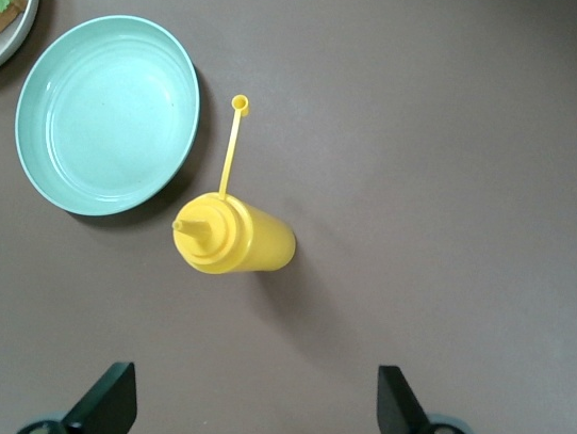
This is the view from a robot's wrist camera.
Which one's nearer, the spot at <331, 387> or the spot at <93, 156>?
the spot at <331, 387>

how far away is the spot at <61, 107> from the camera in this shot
427 mm

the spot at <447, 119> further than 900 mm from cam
no

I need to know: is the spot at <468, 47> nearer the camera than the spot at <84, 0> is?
yes

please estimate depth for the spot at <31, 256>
422 mm

